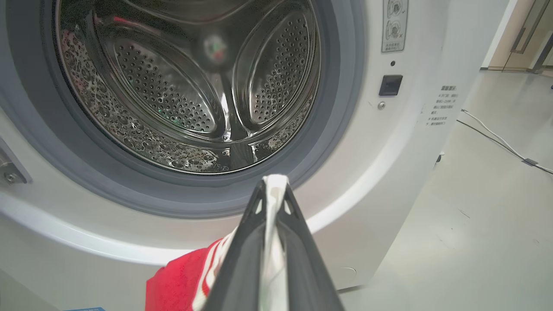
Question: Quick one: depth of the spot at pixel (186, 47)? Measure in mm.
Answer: 478

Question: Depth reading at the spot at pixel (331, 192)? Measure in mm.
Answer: 299

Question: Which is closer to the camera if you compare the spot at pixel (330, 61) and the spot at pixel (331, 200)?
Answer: spot at pixel (330, 61)

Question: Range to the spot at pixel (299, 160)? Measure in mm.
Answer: 274

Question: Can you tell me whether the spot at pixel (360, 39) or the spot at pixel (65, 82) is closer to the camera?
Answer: spot at pixel (360, 39)

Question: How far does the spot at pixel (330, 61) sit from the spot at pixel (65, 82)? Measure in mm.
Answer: 297

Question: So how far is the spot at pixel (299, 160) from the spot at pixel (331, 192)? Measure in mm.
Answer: 70

